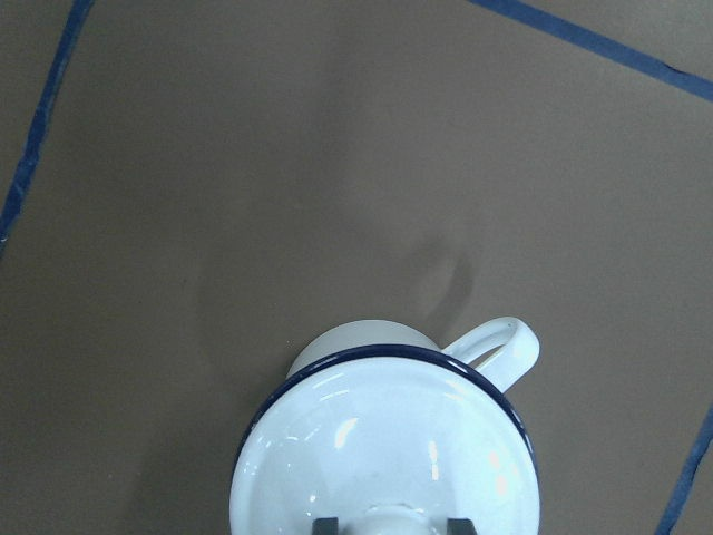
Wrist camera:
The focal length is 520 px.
[request] Depth reading at the spot at (80, 239)?
[reply] about 0.272 m
[request] Distance of the spot at (645, 379) from camera < 0.7 m?
[reply] yes
[request] the depth at the spot at (410, 73)?
[reply] about 0.270 m
[request] Tell me how much more distant the spot at (359, 331) is than the spot at (500, 505).
[reply] about 0.102 m
[request] Which lies at a shorter distance from the camera: the spot at (144, 130) or the spot at (500, 443)?
[reply] the spot at (500, 443)
[request] Roughly how far is the spot at (500, 505) from the spot at (144, 130) in the actual scene?
[reply] about 0.239 m
